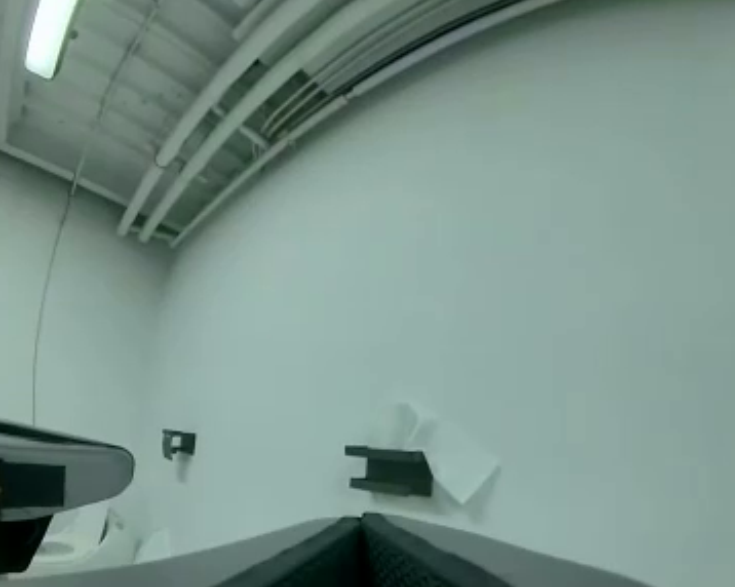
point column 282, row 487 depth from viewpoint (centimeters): 78
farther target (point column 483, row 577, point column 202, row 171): point column 202, row 171
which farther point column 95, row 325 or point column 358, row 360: point column 95, row 325
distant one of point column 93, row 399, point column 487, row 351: point column 93, row 399
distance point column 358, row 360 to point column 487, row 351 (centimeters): 34
